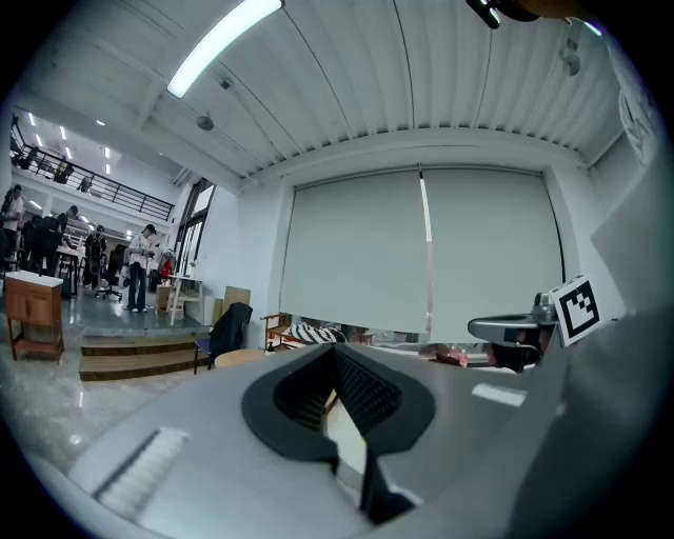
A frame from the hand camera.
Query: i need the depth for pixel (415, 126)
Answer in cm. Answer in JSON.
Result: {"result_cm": 135.3}
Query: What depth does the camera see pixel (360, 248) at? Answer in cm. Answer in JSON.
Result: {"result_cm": 170.4}
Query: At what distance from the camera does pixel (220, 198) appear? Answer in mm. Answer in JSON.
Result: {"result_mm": 2888}
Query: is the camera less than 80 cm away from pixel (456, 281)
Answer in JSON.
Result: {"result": false}
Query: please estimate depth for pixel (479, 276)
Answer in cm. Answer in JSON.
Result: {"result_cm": 118.9}
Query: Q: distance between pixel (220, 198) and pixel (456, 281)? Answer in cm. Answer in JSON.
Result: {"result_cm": 428.1}
